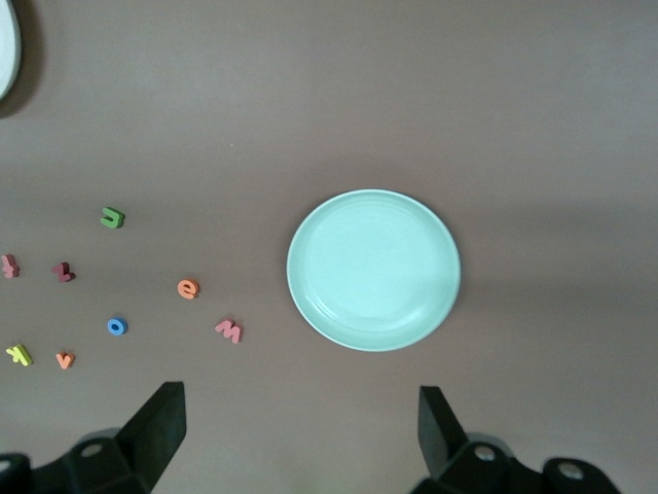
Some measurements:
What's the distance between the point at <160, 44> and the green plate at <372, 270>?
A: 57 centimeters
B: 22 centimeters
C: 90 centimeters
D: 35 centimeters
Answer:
D
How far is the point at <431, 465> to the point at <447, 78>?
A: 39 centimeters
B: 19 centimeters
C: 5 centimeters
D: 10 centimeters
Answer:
A
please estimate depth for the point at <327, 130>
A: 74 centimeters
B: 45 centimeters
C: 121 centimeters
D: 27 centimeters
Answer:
B
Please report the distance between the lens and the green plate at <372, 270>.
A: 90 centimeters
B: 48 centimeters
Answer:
B
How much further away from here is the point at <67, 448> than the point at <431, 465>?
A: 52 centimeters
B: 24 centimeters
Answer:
A
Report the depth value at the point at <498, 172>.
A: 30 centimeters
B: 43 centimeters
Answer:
B
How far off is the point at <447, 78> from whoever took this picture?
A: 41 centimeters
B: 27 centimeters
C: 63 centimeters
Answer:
A
